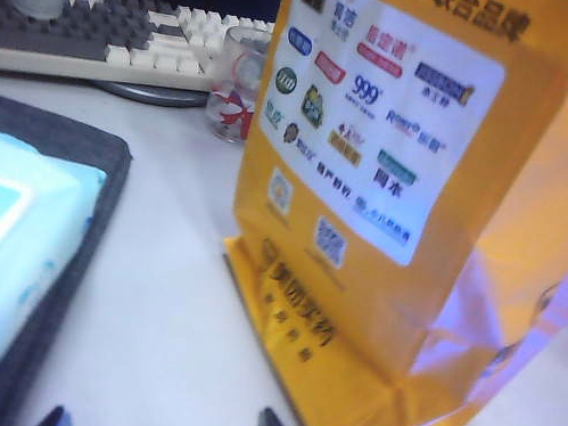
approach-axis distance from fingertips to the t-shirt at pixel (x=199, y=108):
No t-shirt visible.
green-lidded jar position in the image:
Green-lidded jar not visible.
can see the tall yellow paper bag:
Yes.
